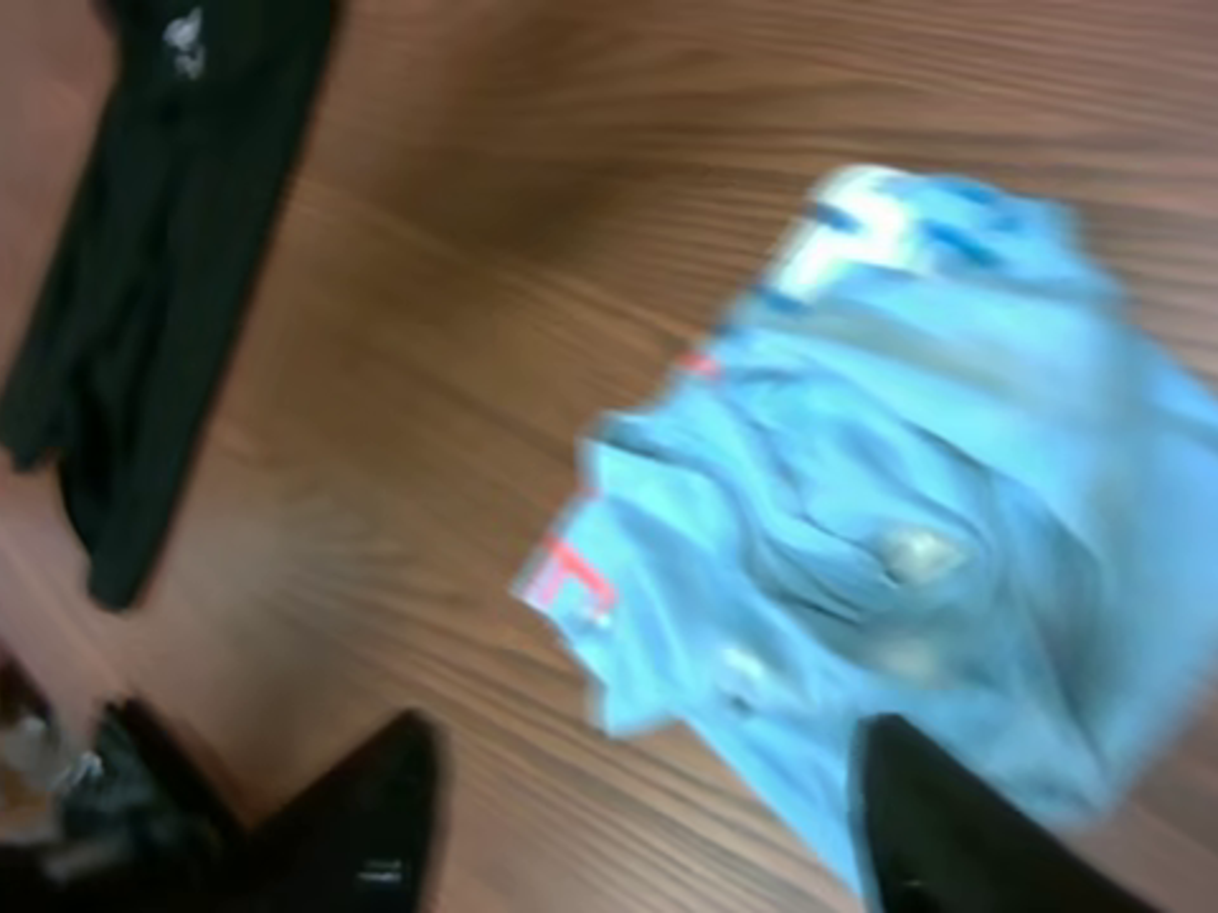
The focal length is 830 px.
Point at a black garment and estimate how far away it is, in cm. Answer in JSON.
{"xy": [133, 330], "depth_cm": 56.4}
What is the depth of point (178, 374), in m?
0.542
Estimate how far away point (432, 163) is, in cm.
45.4
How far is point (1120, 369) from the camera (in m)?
0.245
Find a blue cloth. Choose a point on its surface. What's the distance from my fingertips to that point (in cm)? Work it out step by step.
Where the fingertips would meet: pixel (645, 755), depth ≈ 9.5 cm
Blue cloth: pixel (935, 518), depth ≈ 25.5 cm
Ahead = object depth - fingertip depth = 25.5 - 9.5 = 16.0 cm
Right of the fingertips ≈ 8.9 cm
Down from the fingertips ≈ -1.4 cm
Total distance = √(ahead² + right² + down²) = √(16.0² + 8.9² + (-1.4)²) = 18.4 cm
